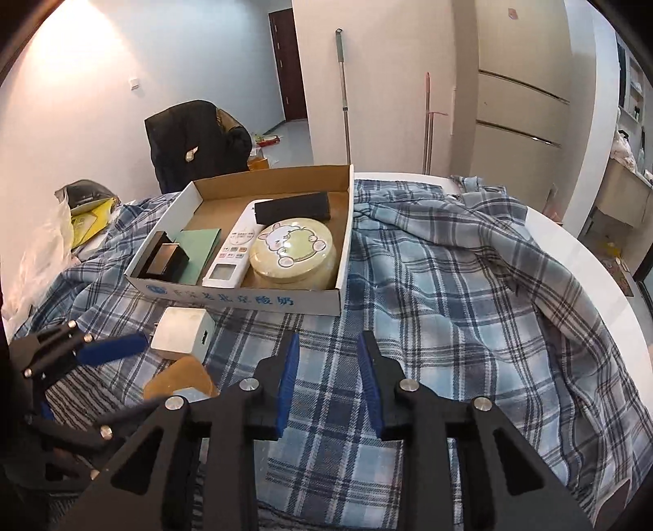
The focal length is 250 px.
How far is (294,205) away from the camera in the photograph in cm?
22.1

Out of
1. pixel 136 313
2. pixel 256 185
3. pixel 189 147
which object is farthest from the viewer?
pixel 189 147

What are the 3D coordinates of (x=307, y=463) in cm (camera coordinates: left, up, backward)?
(1.1, -12.2, -12.7)

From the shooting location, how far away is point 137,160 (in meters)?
1.378

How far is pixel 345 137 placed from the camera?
146.7 cm

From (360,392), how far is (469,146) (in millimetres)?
1270

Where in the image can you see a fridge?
[523, 94]

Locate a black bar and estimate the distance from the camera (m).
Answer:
[292,207], 0.222 m

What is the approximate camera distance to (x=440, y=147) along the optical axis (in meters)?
1.343

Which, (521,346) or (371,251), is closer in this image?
(521,346)

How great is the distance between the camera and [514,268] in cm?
18.8

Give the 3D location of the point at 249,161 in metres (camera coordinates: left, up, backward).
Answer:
(0.684, 1.002, -2.048)

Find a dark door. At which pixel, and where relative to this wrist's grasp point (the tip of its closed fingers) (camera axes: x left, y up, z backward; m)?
(288, 61), offset (0.605, 3.464, -2.852)

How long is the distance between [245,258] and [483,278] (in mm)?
236

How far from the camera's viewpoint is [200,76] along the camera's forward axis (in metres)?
1.725

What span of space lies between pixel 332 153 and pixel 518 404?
172.4cm

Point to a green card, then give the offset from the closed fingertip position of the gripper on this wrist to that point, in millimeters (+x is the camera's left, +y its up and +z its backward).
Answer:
(200, 245), offset (149, 68, -141)

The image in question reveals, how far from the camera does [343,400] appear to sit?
157 mm

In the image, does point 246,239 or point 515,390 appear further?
point 246,239

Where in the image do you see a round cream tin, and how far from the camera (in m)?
(294,253), 0.189 m

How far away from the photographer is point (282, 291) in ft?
0.594

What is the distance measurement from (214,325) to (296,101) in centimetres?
444.0

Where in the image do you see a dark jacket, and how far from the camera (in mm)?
[196, 143], 1168 mm
